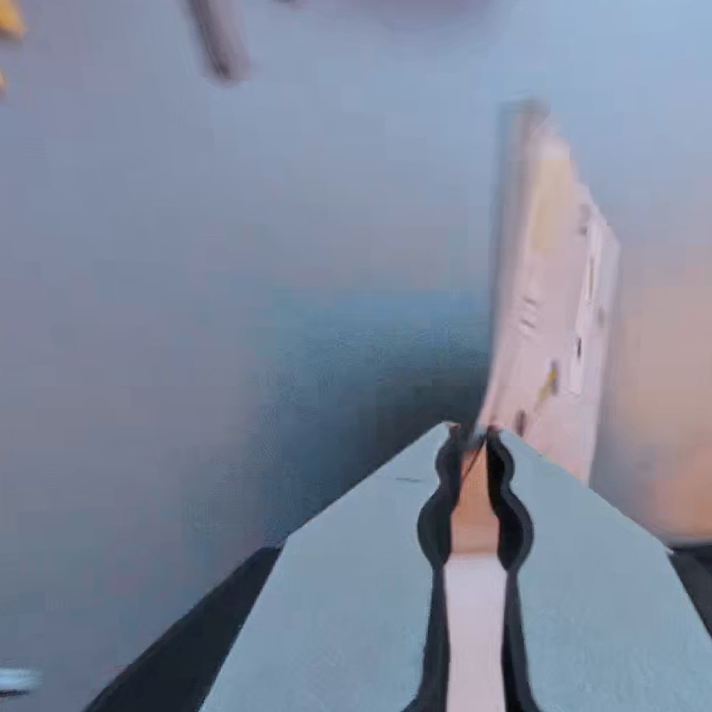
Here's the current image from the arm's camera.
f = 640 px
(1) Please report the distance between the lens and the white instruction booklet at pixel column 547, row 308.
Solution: 166 mm
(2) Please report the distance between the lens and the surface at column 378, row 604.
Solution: 82 mm
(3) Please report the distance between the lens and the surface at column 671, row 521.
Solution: 277 mm
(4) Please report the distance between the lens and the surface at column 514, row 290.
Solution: 149 mm
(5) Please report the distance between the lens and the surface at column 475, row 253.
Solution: 250 mm
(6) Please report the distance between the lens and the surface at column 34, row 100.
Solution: 184 mm
